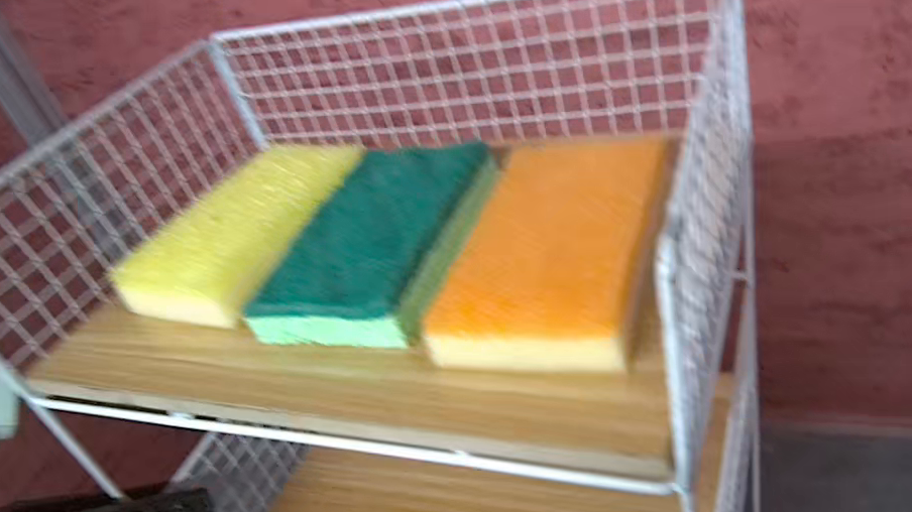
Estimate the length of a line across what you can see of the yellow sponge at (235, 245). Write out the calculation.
Real span ≈ 12.3 cm
Opposite edges: (152, 315), (357, 146)
Apparent span = sqrt((357 - 152)^2 + (315 - 146)^2) = 266 px
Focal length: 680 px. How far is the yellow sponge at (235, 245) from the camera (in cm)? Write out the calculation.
Depth = focal length * real span / apparent span = 680 * 12.3 / 266 = 31.4 cm
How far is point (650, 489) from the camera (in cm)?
20.2
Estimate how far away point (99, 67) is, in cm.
68.9
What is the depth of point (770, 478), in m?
0.661
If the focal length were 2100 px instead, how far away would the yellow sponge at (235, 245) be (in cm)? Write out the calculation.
Depth = focal length * real span / apparent span = 2100 * 12.3 / 266 = 97.1 cm
